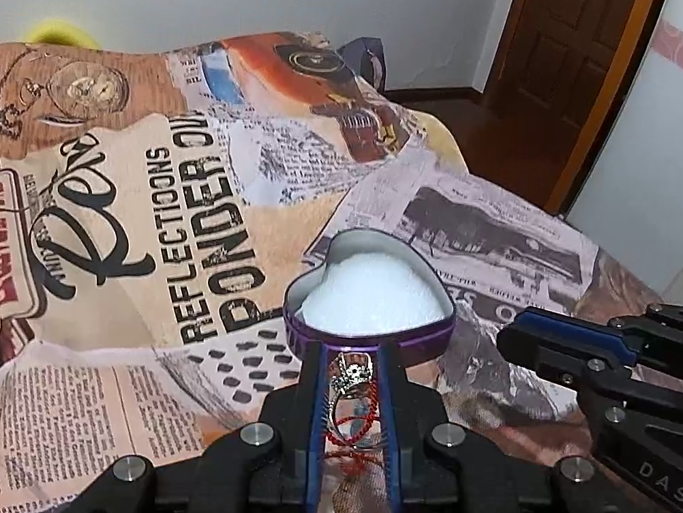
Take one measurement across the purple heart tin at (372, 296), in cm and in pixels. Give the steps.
Physical span: about 10.0 cm
Edge pixels: (287, 290), (452, 302)
Span in pixels = sqrt((452 - 287)^2 + (302 - 290)^2) = 165 px
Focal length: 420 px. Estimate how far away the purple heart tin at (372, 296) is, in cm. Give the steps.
Depth = focal length * physical span / span in pixels = 420 * 10.0 / 165 = 25.5 cm
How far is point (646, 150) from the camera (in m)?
0.993
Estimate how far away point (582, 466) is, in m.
0.064
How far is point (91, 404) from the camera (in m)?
0.168
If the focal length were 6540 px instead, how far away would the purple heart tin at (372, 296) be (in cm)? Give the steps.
Depth = focal length * physical span / span in pixels = 6540 * 10.0 / 165 = 396.4 cm
